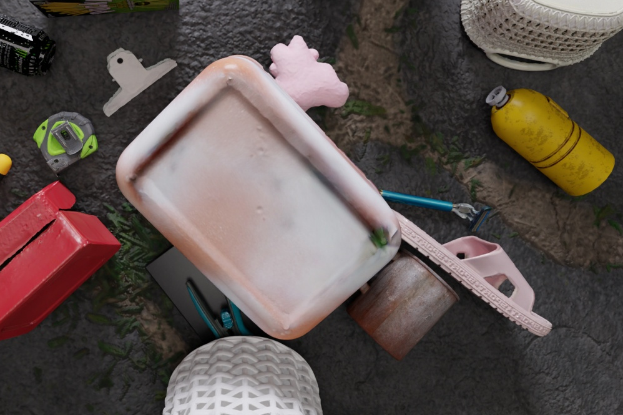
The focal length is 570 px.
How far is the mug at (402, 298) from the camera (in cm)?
68.9
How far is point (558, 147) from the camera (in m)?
0.669
